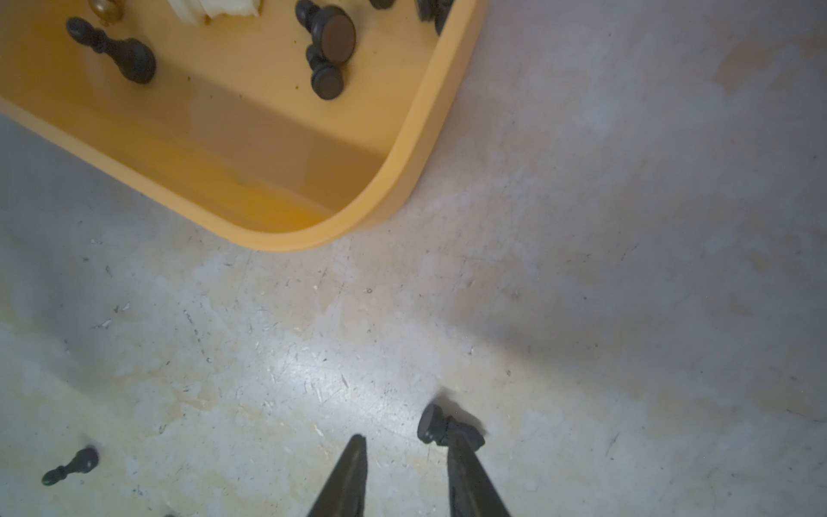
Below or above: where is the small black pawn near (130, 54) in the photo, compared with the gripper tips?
Above

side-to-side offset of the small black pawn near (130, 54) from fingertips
Left by 15.4 centimetres

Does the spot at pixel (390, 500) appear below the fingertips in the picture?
Yes

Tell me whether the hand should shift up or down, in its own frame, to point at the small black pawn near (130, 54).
Up

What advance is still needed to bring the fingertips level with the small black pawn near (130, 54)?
12.8 centimetres

